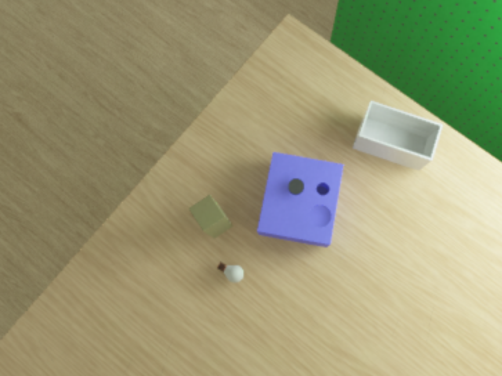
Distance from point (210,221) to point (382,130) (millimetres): 357 mm
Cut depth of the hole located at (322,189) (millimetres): 27 mm
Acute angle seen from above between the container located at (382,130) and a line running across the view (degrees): 21 degrees
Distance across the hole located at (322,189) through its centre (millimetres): 22 mm
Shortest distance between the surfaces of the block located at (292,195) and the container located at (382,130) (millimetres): 52 mm
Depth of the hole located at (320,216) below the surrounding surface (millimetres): 5 mm
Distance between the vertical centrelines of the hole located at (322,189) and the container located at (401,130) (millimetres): 163 mm
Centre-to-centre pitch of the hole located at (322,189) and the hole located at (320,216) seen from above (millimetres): 45 mm
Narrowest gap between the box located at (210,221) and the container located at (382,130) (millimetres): 256 mm
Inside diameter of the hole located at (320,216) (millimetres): 37 mm
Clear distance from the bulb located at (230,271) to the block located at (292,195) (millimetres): 63 mm
